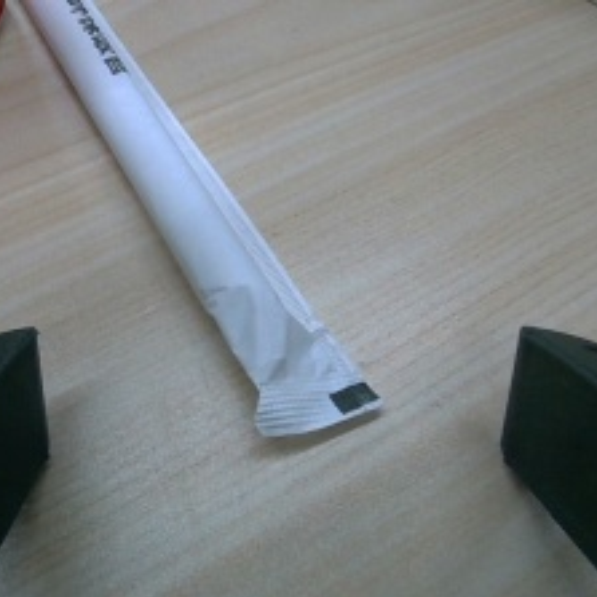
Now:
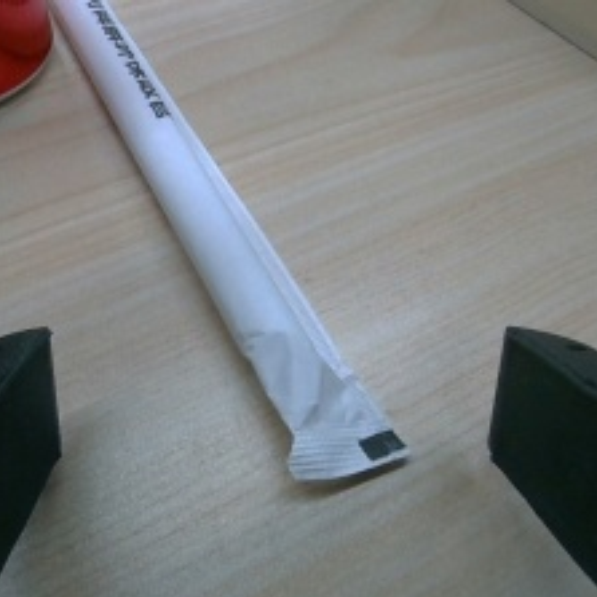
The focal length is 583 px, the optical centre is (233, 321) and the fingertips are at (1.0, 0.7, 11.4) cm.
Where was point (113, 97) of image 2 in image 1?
[68, 57]
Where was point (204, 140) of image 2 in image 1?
[166, 97]
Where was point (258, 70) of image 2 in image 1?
[221, 23]
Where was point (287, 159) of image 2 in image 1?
[253, 112]
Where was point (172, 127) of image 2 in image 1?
[129, 83]
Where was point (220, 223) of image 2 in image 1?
[181, 180]
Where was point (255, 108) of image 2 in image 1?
[219, 61]
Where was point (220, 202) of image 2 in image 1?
[181, 158]
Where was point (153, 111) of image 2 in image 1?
[109, 68]
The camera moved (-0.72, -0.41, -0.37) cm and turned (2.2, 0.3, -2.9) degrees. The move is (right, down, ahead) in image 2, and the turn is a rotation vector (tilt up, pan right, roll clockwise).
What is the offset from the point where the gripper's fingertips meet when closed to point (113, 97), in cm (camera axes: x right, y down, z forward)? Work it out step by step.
Same point in image 1: (68, 57)
Lens distortion: small
Without the rotation = (68, 57) rotated by (-2.2, -0.3, 2.9) degrees = (80, 75)
Parallax in x = 80 − 113 = -33 px
Pixels from centre = 80 − 233 = -153 px
Depth = (focal length × move right − pixels from centre × move ahead) / parallax = (583 × (-0.72) − (-153) × (-0.37)) / (-33) = (-419.76 − 56.61) / (-33) = -476.37 / (-33) = 14.4 cm
Right of the camera = (x − centre x) × depth / focal length = (113 − 233) × 14.4 / 583 = -3.0 cm
Down from the camera = (y − centre y) × depth / focal length = (97 − 321) × 14.4 / 583 = -5.5 cm
Offset = (right, down, depth) − fingertips = (-3.0, -5.5, 14.4) − (1.0, 0.7, 11.4) = (-4.0, -6.2, 3.0) cm
Would the fingertips close on that exact spot? no
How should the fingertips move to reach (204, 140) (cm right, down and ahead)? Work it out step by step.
Same point in image 1: (166, 97)
Lens distortion: small
Without the rotation = (166, 97) rotated by (-2.2, -0.3, 2.9) degrees = (175, 119)
Parallax in x = 175 − 204 = -29 px
Pixels from centre = 175 − 233 = -58 px
Depth = (focal length × move right − pixels from centre × move ahead) / parallax = (583 × (-0.72) − (-58) × (-0.37)) / (-29) = (-419.76 − 21.46) / (-29) = -441.22 / (-29) = 15.2 cm
Right of the camera = (x − centre x) × depth / focal length = (204 − 233) × 15.2 / 583 = -0.8 cm
Down from the camera = (y − centre y) × depth / focal length = (140 − 321) × 15.2 / 583 = -4.7 cm
Offset = (right, down, depth) − fingertips = (-0.8, -4.7, 15.2) − (1.0, 0.7, 11.4) = (-1.8, -5.4, 3.8) cm
Would the fingertips close on that exact spot? no
